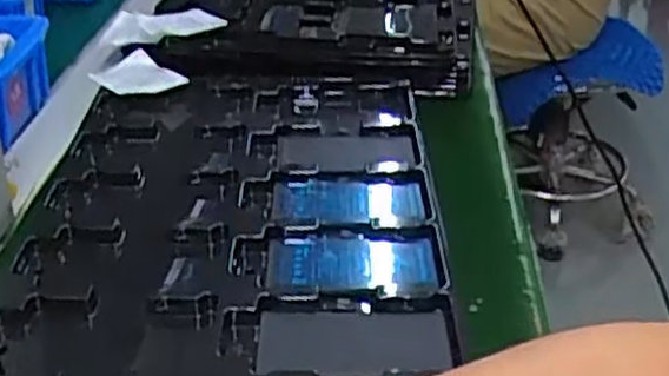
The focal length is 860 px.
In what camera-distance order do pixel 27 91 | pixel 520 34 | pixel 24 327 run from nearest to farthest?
pixel 24 327 → pixel 27 91 → pixel 520 34

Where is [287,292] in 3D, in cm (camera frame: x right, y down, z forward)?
(-2.3, 5.1, 42.0)

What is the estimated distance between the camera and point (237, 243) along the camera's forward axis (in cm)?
45.9

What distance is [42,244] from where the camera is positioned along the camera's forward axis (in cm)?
45.2

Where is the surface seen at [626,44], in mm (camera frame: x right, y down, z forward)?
(488, -241, 1442)

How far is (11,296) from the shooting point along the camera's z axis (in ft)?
1.36

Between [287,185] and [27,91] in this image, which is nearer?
[287,185]

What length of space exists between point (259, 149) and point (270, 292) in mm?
156

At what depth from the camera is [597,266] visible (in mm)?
1599

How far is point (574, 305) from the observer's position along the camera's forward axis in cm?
161.0

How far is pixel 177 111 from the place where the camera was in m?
0.61

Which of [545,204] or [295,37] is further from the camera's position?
[545,204]

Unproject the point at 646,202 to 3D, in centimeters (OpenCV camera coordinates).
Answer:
(59.5, 2.6, 165.9)

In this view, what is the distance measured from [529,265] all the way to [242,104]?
24.1 centimetres

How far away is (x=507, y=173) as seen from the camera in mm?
555

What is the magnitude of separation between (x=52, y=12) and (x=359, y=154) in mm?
390

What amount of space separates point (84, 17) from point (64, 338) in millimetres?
475

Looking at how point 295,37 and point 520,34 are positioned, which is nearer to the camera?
point 295,37

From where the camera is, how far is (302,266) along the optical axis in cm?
44.7

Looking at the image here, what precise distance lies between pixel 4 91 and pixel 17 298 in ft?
0.62

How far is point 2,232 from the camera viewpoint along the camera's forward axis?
0.47 meters

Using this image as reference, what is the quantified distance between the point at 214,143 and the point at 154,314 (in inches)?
6.70

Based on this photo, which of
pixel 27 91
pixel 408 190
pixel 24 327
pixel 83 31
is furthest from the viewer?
pixel 83 31
